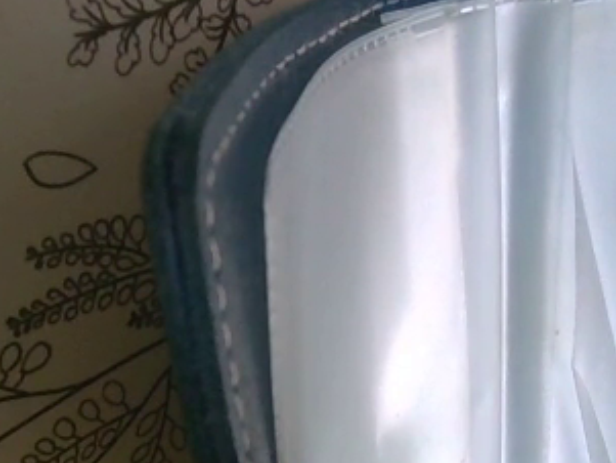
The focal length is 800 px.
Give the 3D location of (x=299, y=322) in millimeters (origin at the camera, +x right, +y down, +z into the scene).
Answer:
(-1, 10, 89)

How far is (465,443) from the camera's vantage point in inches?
4.79

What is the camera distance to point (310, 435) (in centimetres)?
9.4

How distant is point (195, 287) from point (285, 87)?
0.99 inches

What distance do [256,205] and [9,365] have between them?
0.092 ft

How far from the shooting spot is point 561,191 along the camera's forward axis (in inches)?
4.75

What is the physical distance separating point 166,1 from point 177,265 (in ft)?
0.09

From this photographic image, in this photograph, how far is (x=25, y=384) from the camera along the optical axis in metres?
0.07

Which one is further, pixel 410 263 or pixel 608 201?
pixel 608 201

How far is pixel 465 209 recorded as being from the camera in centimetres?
10.8

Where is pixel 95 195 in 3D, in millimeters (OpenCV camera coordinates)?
(-20, -3, 76)

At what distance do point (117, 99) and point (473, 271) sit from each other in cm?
5.8

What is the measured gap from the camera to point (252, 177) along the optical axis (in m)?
0.08

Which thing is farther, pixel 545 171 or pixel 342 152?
pixel 545 171

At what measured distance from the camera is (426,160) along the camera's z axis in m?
0.10

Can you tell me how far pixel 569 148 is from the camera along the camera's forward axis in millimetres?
119

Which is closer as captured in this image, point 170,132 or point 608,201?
point 170,132

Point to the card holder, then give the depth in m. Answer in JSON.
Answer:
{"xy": [494, 248], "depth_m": 0.114}
